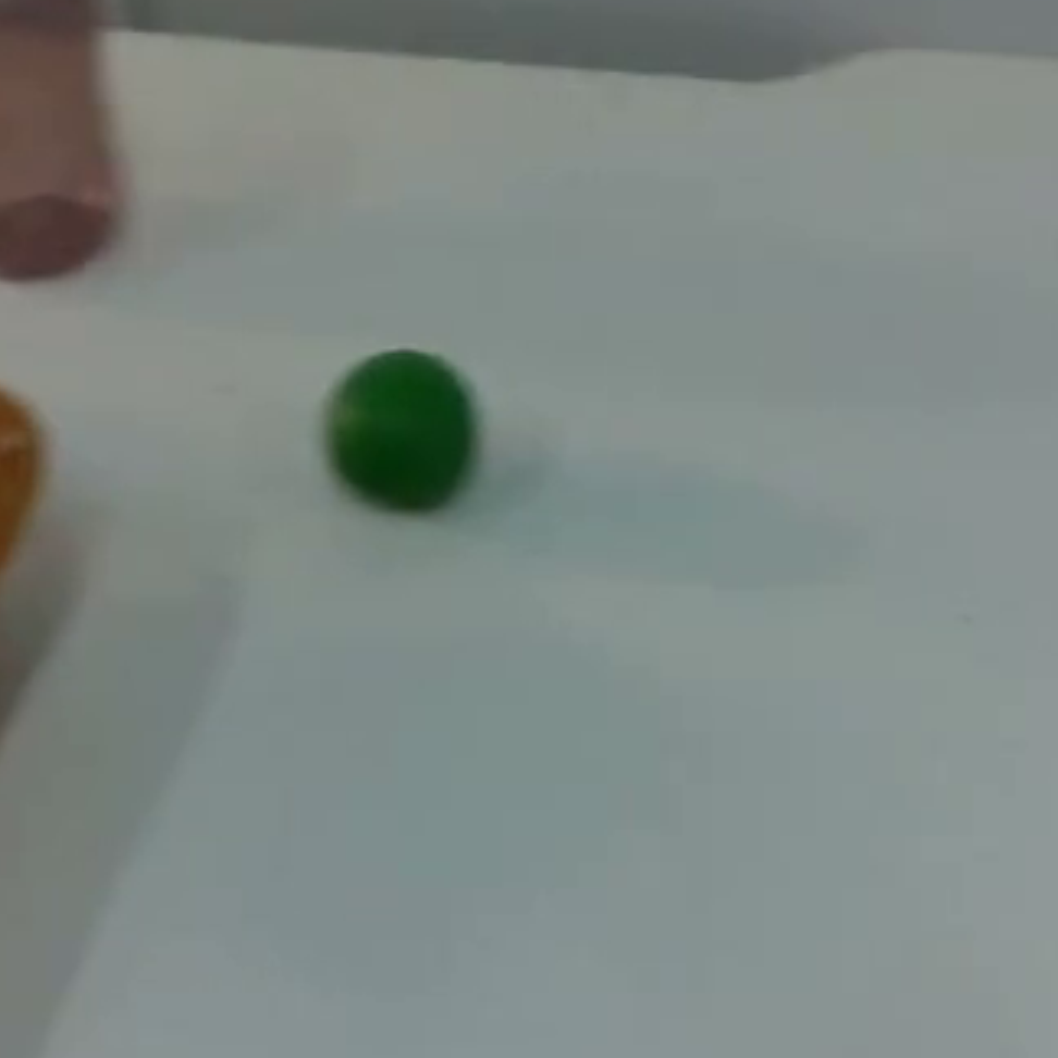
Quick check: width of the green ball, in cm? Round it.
4 centimetres.
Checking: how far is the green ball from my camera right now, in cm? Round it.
56 centimetres.
